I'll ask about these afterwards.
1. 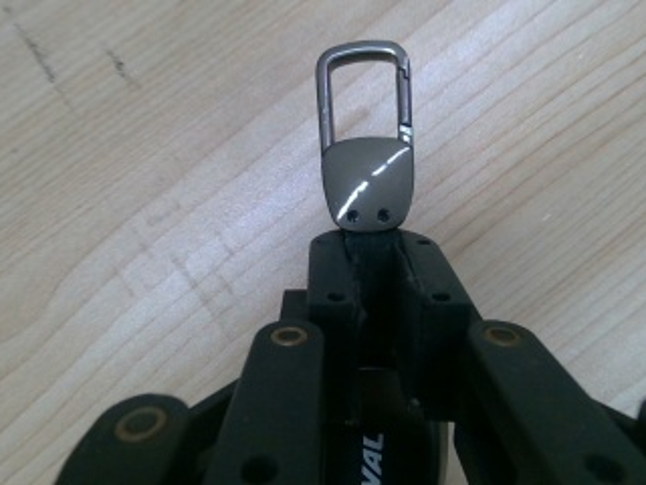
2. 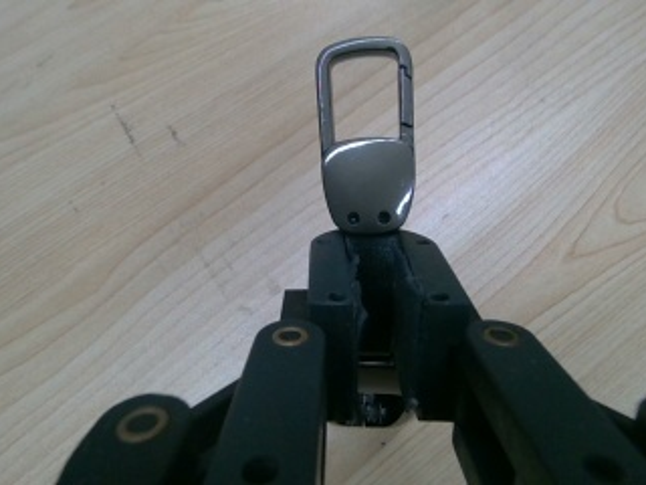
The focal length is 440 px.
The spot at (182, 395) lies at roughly 0.19 meters from the camera.
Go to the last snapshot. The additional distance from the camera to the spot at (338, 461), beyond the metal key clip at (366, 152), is 0.07 meters.
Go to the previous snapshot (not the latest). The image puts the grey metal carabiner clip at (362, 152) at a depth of 0.10 meters.
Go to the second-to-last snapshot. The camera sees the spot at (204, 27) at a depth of 0.14 meters.
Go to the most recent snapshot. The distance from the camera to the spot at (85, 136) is 0.23 meters.
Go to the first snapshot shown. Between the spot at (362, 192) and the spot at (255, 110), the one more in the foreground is the spot at (362, 192).
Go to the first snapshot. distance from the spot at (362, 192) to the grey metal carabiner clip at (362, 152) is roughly 0.01 meters
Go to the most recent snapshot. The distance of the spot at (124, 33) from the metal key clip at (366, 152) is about 0.22 meters.
